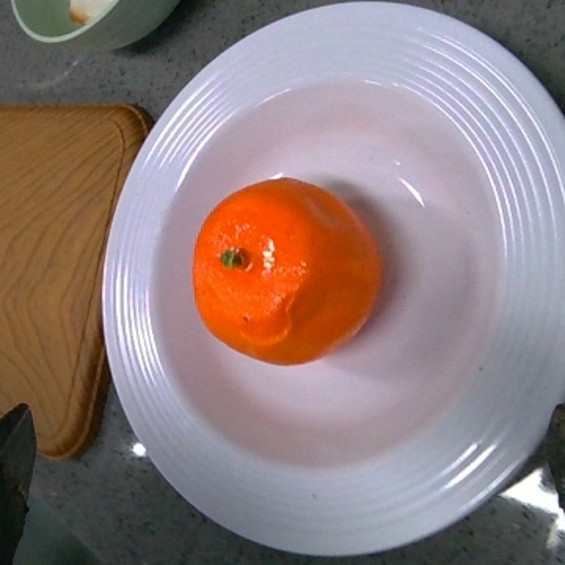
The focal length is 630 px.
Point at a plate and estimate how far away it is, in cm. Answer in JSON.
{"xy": [509, 149], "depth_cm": 20.8}
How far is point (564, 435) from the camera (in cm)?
9.6
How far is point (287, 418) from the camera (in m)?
0.265
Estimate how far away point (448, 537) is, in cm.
23.4
